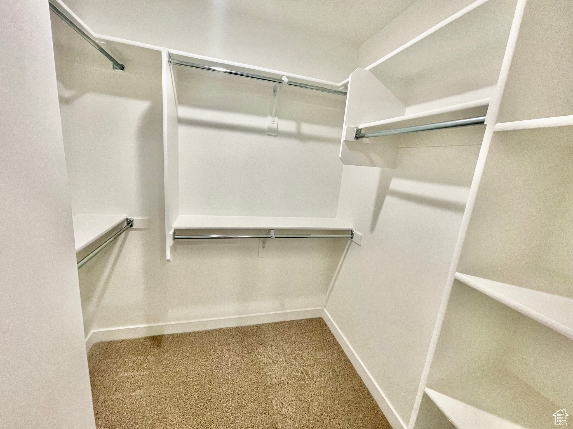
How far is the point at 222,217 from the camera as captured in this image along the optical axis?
1.66 meters

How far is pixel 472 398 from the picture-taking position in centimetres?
68

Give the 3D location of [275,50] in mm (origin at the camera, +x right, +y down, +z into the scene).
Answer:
(-77, -1121, 1533)

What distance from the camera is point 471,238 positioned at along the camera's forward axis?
24.0 inches

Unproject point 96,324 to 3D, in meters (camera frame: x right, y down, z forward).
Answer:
(-1.40, 0.81, 1.65)

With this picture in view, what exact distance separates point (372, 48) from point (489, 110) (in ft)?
4.35

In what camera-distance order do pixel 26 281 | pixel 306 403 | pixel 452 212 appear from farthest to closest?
1. pixel 306 403
2. pixel 452 212
3. pixel 26 281

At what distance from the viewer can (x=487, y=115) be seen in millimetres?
558

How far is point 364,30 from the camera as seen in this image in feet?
4.92

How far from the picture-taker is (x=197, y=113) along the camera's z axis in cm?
150

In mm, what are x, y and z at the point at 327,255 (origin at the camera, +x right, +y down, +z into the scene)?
(363, 360, 1993)

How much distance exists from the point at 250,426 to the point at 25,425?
1.02 m

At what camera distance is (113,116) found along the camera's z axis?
1.38m

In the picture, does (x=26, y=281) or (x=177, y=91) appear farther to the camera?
(x=177, y=91)

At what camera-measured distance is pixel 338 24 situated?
1.46 meters

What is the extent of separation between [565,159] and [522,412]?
733mm

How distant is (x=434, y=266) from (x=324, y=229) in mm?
753

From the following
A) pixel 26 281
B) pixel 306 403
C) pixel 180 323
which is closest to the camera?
pixel 26 281

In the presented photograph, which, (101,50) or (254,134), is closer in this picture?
(101,50)

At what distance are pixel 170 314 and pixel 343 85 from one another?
2.07m

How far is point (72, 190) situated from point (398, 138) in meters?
1.99

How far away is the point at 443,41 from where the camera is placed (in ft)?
2.79

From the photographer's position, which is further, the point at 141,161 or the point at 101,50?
the point at 141,161
